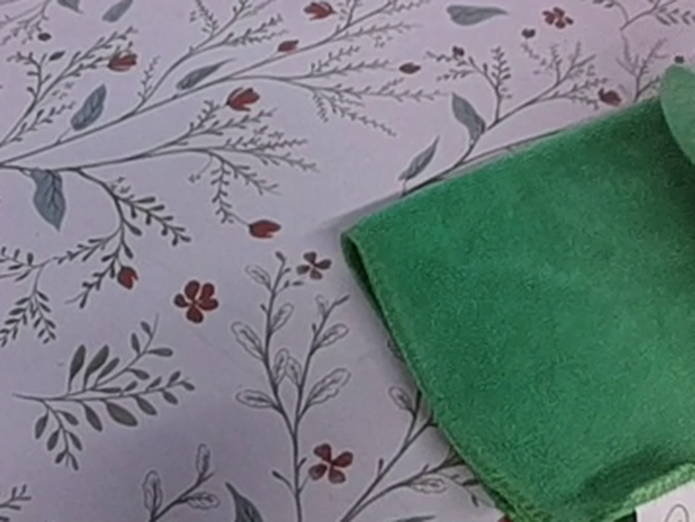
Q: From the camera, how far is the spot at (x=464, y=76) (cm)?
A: 30.2
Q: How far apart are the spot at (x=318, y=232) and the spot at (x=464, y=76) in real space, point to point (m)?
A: 0.110
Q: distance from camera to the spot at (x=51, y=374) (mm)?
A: 226
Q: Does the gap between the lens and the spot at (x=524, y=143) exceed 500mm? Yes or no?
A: No.
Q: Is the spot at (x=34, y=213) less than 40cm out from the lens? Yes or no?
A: Yes.
